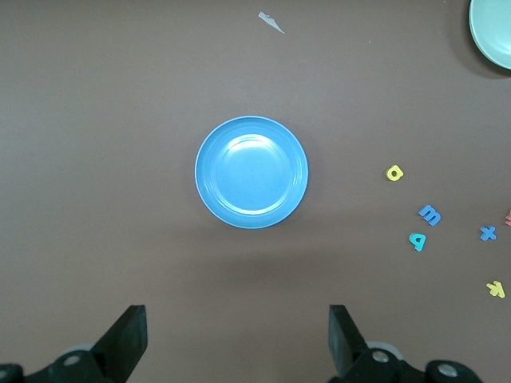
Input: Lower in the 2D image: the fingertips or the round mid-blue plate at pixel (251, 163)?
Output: The fingertips.
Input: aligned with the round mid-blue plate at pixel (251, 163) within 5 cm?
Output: No.
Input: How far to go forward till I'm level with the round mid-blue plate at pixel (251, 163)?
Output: 0.401 m.
